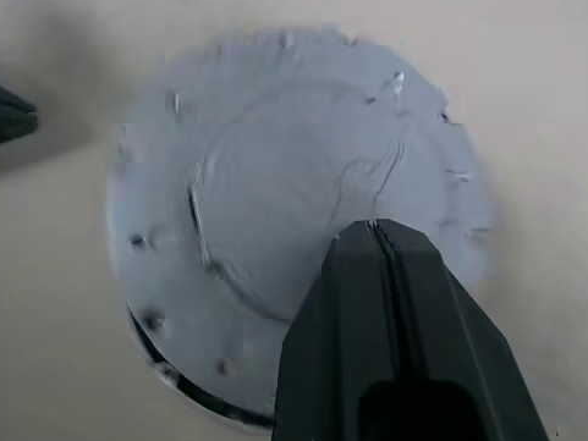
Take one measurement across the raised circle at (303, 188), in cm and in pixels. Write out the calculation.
True size ~ 8.6 cm
Opposite edges: (128, 308), (442, 93)
Apparent size = sqrt((442 - 128)**2 + (308 - 93)**2) = 381 px
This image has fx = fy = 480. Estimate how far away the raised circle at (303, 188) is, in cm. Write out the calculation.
Depth = focal length * true size / apparent size = 480 * 8.6 / 381 = 10.8 cm
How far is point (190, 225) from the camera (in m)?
0.100
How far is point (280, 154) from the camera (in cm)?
10.7
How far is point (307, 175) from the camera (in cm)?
10.6
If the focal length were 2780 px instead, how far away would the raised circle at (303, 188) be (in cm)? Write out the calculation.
Depth = focal length * true size / apparent size = 2780 * 8.6 / 381 = 62.8 cm
